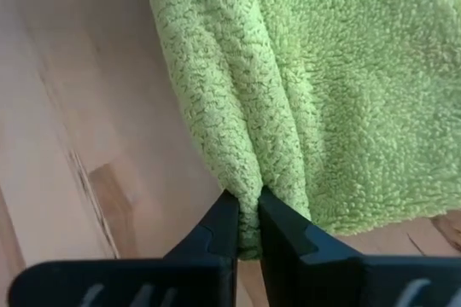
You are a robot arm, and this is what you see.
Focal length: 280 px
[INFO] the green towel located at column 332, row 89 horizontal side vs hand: Right
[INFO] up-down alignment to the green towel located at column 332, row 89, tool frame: 41 millimetres up
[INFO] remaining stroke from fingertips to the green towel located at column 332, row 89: 22 millimetres
